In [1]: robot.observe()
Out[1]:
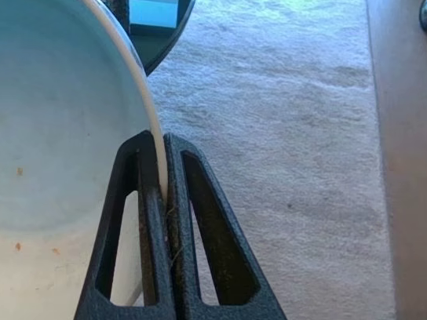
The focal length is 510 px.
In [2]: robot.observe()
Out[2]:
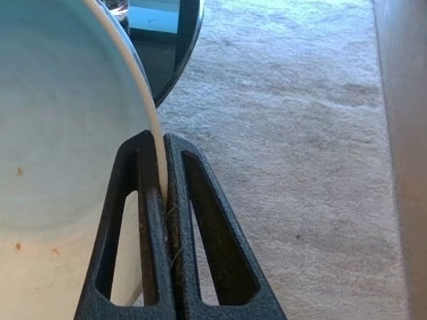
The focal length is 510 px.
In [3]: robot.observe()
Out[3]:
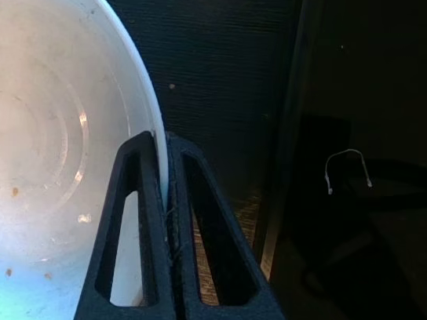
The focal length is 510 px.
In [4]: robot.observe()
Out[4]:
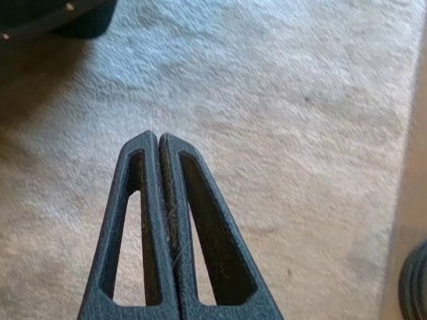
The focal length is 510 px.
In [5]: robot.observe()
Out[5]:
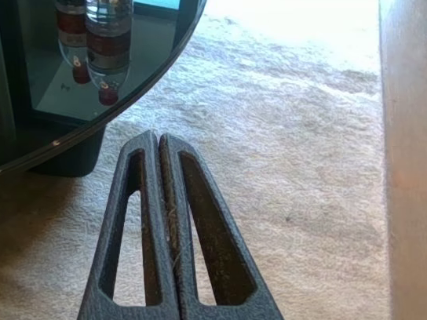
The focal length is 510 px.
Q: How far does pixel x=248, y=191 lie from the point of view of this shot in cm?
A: 101 centimeters.
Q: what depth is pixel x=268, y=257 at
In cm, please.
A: 93 centimeters.
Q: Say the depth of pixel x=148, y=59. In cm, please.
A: 57 centimeters.
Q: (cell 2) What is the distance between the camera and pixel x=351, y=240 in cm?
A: 99 centimeters.
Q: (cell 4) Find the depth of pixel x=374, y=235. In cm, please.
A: 87 centimeters.
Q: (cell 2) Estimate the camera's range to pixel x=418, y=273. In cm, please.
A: 97 centimeters.
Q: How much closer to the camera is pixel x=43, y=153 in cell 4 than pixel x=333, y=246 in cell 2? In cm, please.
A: 18 centimeters.
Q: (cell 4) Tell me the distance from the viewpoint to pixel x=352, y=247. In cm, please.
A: 85 centimeters.
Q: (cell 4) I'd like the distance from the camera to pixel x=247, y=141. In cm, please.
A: 89 centimeters.
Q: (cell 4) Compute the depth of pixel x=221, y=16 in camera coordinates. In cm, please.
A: 100 centimeters.
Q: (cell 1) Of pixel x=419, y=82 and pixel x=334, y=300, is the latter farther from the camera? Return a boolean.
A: False
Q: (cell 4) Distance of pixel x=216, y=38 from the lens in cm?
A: 96 centimeters.
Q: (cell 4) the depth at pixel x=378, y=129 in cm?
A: 96 centimeters.
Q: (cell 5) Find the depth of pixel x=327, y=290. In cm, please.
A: 91 centimeters.
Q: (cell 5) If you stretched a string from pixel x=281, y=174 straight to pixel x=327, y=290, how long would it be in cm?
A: 25 centimeters.
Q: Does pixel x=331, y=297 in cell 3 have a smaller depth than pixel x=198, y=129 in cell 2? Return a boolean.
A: True
